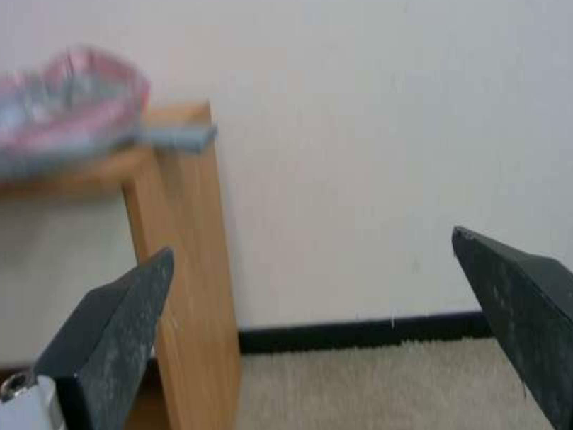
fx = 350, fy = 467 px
Let me know the depth of point (241, 387). (in cm) Answer: 77 cm
Let me know the depth of point (120, 393). (in cm) Answer: 9 cm
Let me know the depth of point (120, 52). (in cm) Answer: 65 cm
Let me know the depth of point (355, 117). (in cm) Answer: 69 cm
